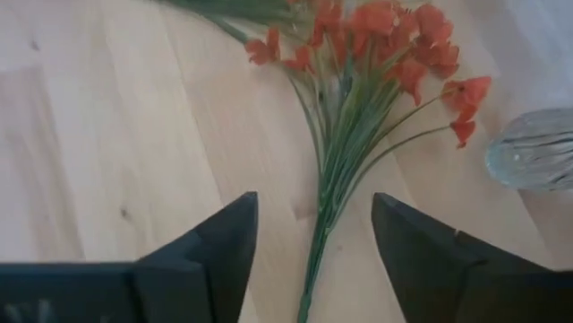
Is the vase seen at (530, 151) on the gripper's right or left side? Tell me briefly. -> Should be right.
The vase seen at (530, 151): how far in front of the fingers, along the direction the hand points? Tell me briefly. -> 10.0 cm along the approach axis.
